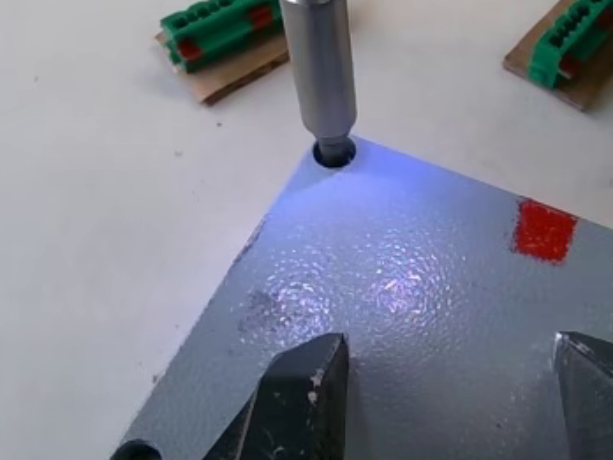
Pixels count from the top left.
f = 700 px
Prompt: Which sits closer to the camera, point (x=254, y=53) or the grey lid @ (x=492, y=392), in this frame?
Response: The closer one is the grey lid @ (x=492, y=392).

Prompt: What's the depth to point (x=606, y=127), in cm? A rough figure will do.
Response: It's roughly 18 cm from the lens.

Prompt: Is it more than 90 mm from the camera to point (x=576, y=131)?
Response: Yes.

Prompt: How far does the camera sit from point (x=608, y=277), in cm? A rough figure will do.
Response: Somewhere near 10 cm.

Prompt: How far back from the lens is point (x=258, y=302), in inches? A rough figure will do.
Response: It's roughly 4 in from the lens.

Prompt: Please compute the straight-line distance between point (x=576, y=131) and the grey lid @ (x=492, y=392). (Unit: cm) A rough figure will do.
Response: About 11 cm, straight-line.

